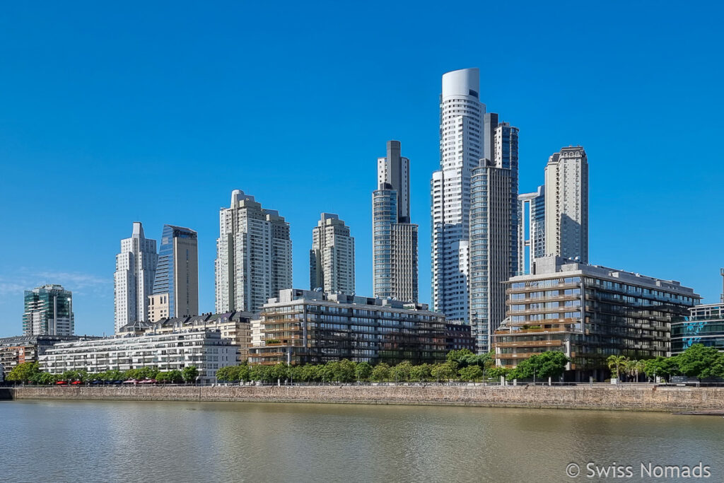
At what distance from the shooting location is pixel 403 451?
7281cm

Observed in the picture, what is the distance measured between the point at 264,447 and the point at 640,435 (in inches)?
1444

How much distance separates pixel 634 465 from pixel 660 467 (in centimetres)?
198

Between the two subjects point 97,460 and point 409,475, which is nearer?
point 409,475

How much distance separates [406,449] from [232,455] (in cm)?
1615

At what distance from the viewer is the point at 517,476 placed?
191ft

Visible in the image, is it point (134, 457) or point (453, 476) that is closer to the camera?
point (453, 476)

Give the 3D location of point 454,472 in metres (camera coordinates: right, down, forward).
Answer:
(7.22, 17.94, 61.34)

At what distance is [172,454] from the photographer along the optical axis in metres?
75.0

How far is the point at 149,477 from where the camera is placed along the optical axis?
6244 centimetres

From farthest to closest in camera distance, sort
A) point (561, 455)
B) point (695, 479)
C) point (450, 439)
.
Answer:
1. point (450, 439)
2. point (561, 455)
3. point (695, 479)

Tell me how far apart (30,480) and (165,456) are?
43.4ft

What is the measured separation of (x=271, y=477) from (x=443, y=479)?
13.1 m

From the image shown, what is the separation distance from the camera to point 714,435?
74812 millimetres

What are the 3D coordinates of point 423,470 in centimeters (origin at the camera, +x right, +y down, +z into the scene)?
(493, 1827, 6303)

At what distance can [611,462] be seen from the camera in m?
62.3

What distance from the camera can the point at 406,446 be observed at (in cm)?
7606

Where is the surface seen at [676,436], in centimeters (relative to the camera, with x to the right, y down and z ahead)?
(2979, 1850, 7494)

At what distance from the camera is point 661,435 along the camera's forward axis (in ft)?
248

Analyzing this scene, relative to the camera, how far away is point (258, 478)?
60500 mm

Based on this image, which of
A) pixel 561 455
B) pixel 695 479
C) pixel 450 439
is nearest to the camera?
pixel 695 479

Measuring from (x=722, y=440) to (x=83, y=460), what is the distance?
192ft
